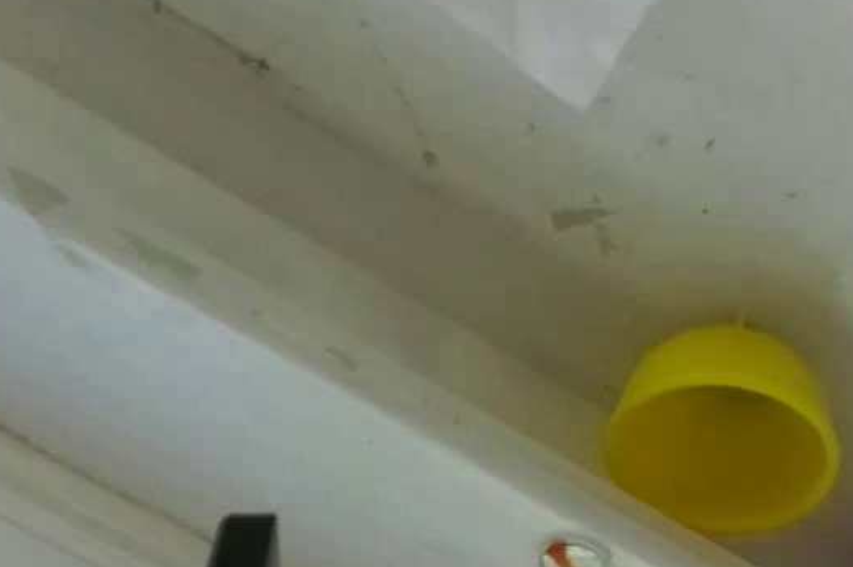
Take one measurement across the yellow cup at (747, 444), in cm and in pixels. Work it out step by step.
Physical size ≈ 6.0 cm
Edge pixels: (629, 373), (829, 493)
Size in the image = sqrt((829 - 629)^2 + (493 - 373)^2) = 233 px
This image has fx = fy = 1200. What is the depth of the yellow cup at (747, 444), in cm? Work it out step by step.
Distance = focal length * physical size / size in the image = 1200 * 6.0 / 233 = 30.9 cm
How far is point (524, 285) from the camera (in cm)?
33.3
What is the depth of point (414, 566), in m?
0.317
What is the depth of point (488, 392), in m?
0.343
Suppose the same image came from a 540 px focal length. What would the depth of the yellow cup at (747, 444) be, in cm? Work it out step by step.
Distance = focal length * physical size / size in the image = 540 * 6.0 / 233 = 13.9 cm
